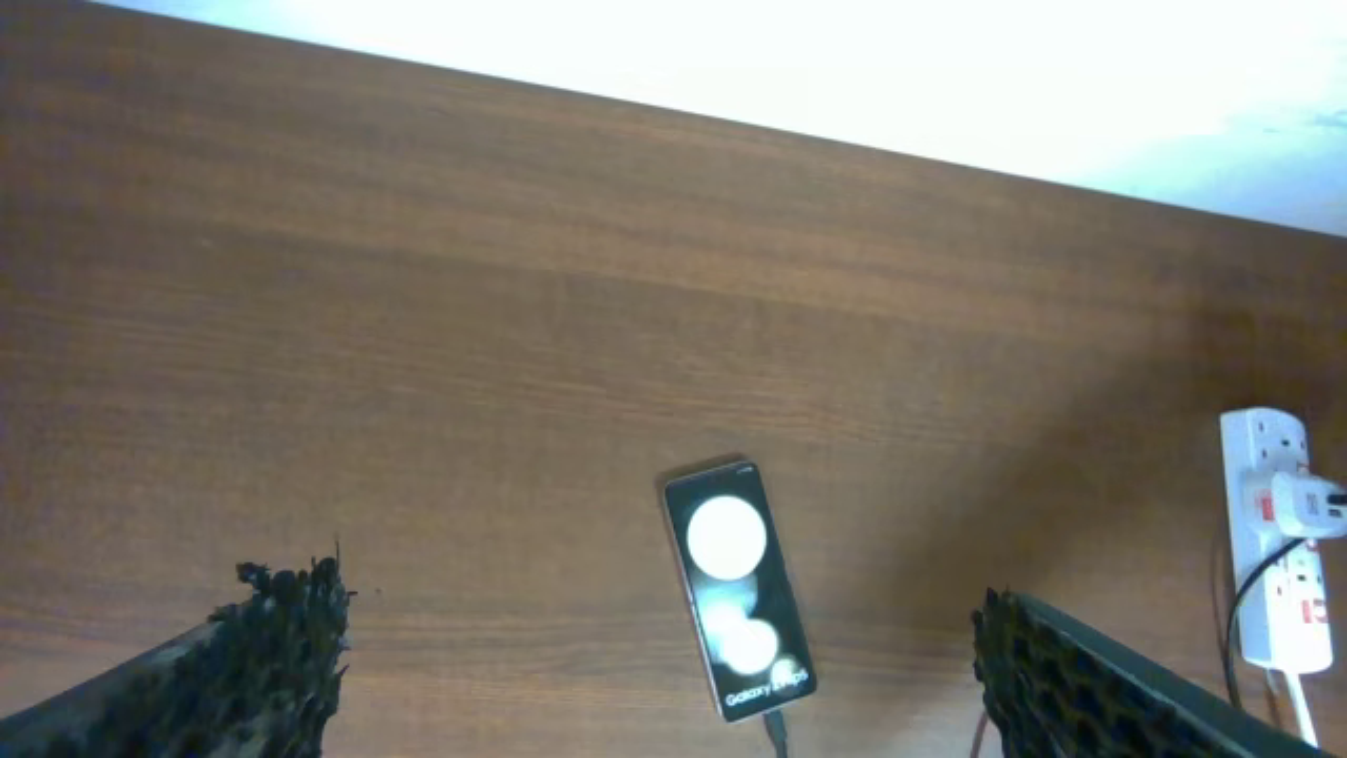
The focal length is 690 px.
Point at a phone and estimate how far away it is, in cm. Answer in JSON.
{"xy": [727, 546], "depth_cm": 47.4}
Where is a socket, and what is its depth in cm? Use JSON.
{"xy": [1284, 611], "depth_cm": 53.2}
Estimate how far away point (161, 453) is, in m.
0.42
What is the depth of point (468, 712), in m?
0.43
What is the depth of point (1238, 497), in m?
0.56
